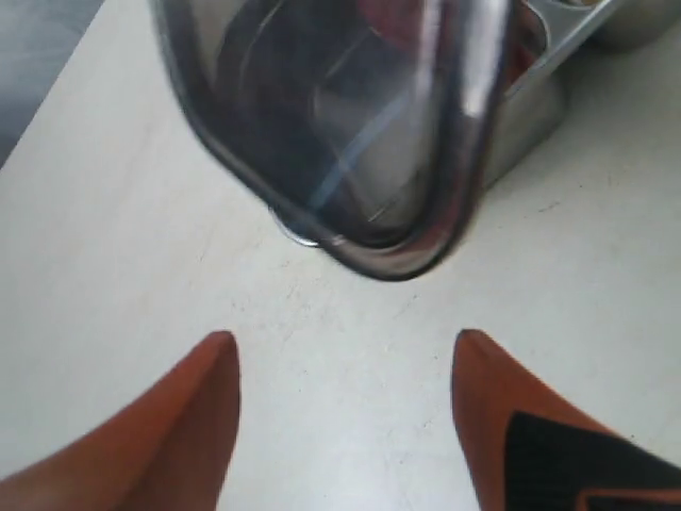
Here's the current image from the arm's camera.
1. Compute the depth of the spot at column 217, row 169 in camera coordinates. Write numbers in words.
Thirty-seven centimetres
2. Compute the depth of the spot at column 375, row 478 in camera coordinates. Write numbers in words.
Twenty-five centimetres
3. Compute the depth of the spot at column 513, row 220 in camera coordinates. Write numbers in words.
Twenty-three centimetres
4. Compute the depth of the spot at column 585, row 282 in camera coordinates. Write numbers in words.
Twenty-one centimetres
5. Compute the depth of the spot at column 617, row 332 in camera coordinates. Write numbers in words.
Twenty centimetres
6. Compute the depth of the spot at column 674, row 84 in camera coordinates. Write numbers in words.
Twenty centimetres
7. camera to the spot at column 341, row 327 distance pls
Write numbers in words.
Twenty-eight centimetres
